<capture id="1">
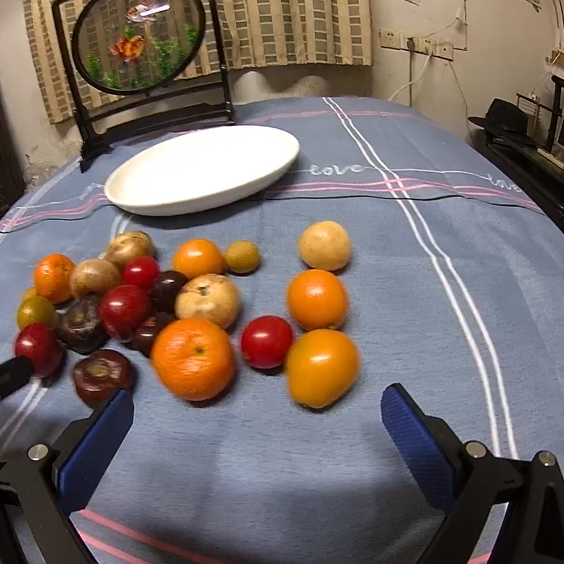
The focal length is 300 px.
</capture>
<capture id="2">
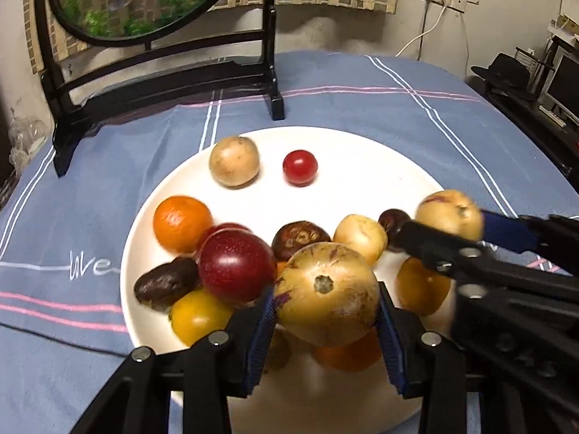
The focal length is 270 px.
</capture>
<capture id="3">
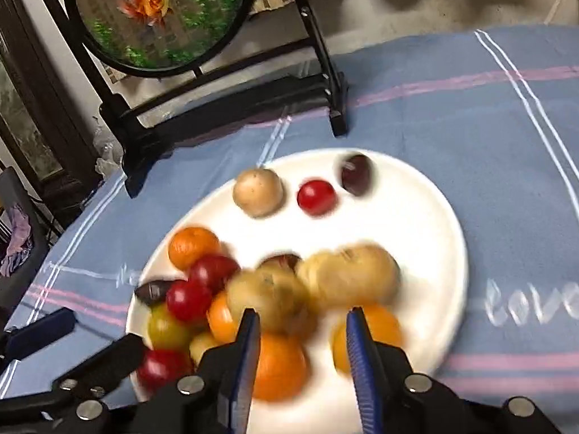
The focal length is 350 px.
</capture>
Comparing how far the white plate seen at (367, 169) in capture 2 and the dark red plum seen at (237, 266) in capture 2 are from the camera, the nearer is the dark red plum.
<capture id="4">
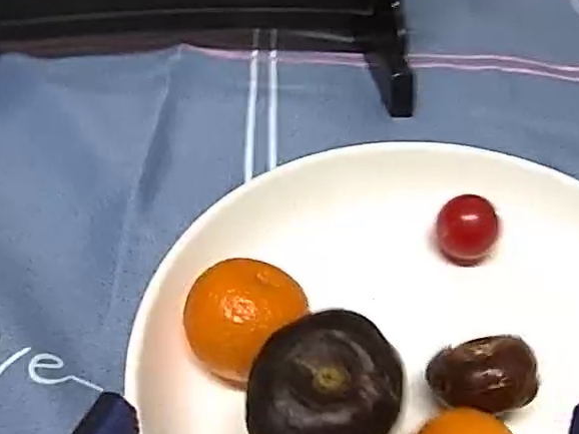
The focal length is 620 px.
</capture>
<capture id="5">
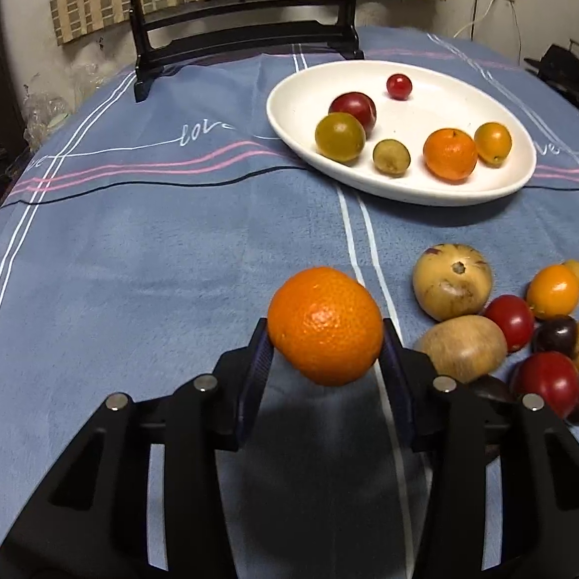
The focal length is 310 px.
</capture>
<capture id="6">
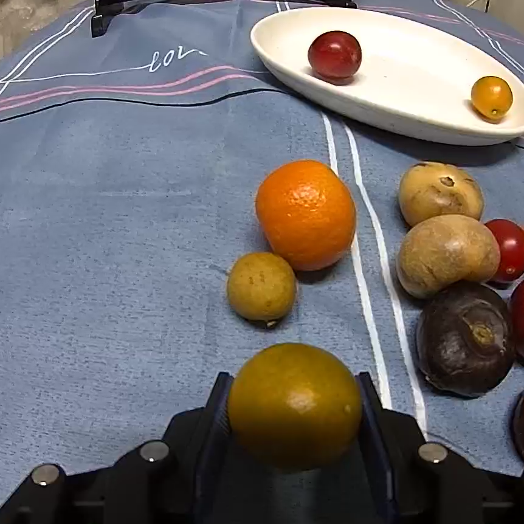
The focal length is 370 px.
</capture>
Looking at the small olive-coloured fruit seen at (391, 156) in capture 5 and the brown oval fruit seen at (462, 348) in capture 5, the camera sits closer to the brown oval fruit.
